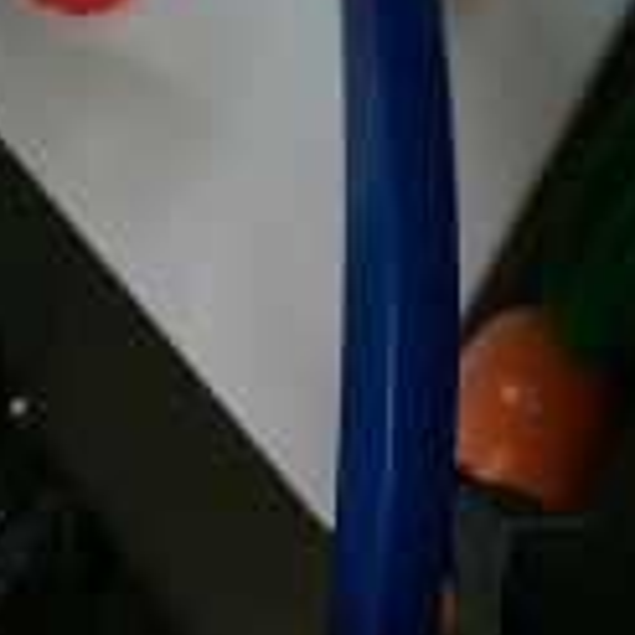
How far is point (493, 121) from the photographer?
212mm

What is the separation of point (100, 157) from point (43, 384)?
4.18 inches

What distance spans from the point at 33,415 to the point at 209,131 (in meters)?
0.17

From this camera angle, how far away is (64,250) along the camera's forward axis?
1.093ft

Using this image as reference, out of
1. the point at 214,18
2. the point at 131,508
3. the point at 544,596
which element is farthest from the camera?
the point at 131,508

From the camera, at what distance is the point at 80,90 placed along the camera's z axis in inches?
11.78

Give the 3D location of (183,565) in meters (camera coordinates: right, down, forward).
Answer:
(-0.058, 0.081, 0.344)

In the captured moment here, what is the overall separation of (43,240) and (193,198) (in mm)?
94

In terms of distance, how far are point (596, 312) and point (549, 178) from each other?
0.03 metres

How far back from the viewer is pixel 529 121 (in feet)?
0.68

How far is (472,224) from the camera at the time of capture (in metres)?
0.22

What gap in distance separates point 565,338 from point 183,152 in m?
0.14

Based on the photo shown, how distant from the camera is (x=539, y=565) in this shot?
0.11 meters

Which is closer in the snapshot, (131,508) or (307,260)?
(307,260)

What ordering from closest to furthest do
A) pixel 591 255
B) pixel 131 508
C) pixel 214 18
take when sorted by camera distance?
pixel 591 255
pixel 214 18
pixel 131 508

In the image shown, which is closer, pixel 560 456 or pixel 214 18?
pixel 560 456

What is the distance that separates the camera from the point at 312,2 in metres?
0.23

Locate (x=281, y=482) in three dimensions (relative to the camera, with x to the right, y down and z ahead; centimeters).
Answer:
(-1.3, 4.5, 29.4)

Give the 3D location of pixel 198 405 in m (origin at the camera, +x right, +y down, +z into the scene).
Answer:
(-0.046, 0.025, 0.310)

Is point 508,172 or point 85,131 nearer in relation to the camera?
point 508,172

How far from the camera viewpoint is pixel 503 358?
197 mm

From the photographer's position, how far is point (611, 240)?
0.18 metres

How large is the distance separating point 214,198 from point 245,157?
0.02m
